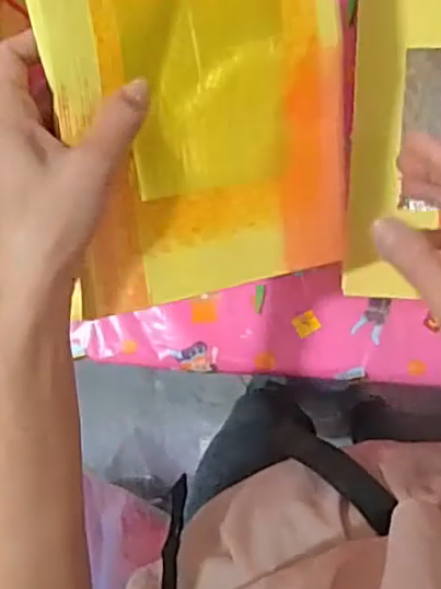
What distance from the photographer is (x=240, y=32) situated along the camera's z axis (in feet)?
1.210

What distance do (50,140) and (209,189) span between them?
0.091 m

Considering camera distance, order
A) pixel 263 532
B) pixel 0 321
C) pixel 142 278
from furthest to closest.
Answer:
pixel 263 532
pixel 142 278
pixel 0 321

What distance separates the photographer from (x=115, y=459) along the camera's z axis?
4.552ft

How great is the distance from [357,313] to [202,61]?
31.4 centimetres

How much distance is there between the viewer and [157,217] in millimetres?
365

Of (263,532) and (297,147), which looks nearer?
(297,147)

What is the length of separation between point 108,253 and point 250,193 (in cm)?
8.7

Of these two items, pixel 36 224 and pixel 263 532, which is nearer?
pixel 36 224

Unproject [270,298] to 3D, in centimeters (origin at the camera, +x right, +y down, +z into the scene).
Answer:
(4.3, 0.3, 62.5)

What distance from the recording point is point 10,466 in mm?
334

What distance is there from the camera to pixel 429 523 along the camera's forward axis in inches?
12.78

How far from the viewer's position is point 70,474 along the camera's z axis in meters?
0.355

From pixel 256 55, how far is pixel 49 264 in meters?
0.159

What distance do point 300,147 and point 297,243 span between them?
54mm

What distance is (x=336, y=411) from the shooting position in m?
1.311

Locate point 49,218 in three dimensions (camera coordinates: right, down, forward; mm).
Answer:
(-78, -34, 315)

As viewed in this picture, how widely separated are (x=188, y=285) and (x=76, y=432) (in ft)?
0.320

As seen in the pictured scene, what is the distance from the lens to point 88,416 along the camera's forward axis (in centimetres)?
138.7

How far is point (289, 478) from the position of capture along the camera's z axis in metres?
0.513

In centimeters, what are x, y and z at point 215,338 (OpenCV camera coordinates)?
(-0.6, 3.9, 62.6)

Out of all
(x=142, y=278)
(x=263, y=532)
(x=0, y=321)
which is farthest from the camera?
(x=263, y=532)

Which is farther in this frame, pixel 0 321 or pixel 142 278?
pixel 142 278
